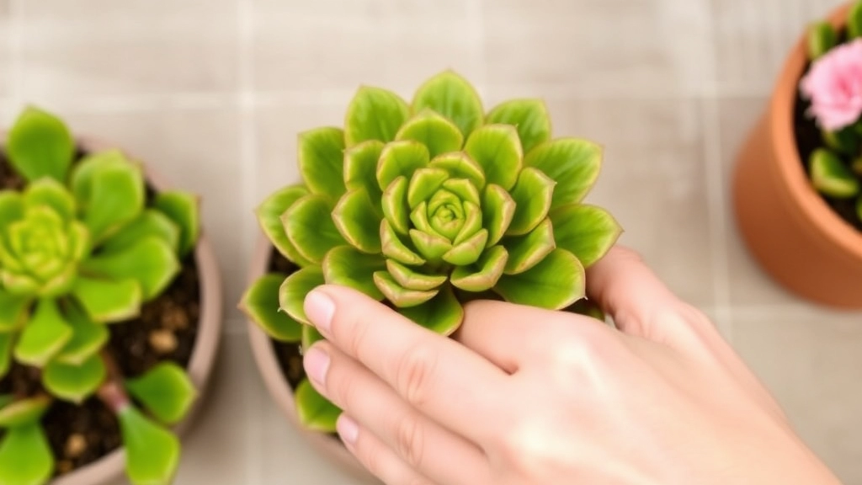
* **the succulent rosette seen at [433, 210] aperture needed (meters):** 0.12
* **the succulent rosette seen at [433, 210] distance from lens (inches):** 18
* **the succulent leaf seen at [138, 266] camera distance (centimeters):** 57
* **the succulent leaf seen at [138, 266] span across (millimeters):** 26
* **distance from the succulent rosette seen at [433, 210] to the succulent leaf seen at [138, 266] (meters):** 0.16
